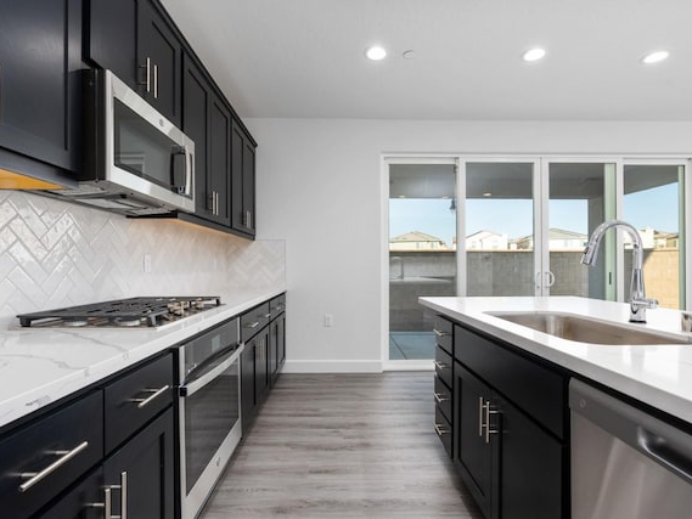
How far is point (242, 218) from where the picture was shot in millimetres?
3127

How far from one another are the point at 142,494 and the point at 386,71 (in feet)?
9.48

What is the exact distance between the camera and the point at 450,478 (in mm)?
1832

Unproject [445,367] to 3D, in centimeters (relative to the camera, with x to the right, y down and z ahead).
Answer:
(53, 58, 191)

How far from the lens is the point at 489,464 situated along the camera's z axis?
1.33 metres

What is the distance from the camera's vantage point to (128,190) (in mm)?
1363

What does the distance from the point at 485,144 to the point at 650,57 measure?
4.52 ft

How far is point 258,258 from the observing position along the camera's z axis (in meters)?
3.67

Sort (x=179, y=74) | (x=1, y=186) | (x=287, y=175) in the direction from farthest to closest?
(x=287, y=175) > (x=179, y=74) > (x=1, y=186)

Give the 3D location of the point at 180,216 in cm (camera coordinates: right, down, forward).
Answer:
(-93, -24, 201)

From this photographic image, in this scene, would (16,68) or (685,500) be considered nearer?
(685,500)

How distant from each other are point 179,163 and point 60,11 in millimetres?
736

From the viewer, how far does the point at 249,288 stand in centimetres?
347

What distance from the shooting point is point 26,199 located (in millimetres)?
1379

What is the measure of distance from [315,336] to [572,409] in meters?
3.00

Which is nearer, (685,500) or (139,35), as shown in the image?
(685,500)

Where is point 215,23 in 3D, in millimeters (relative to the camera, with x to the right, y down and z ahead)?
(-806, -1460, 2221)

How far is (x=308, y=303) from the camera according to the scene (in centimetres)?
370

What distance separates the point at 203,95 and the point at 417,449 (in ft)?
8.22

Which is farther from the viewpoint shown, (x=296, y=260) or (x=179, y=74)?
(x=296, y=260)

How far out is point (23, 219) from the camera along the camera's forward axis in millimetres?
1365

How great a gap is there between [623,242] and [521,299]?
2382 mm

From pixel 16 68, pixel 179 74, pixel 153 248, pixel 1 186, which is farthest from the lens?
pixel 153 248
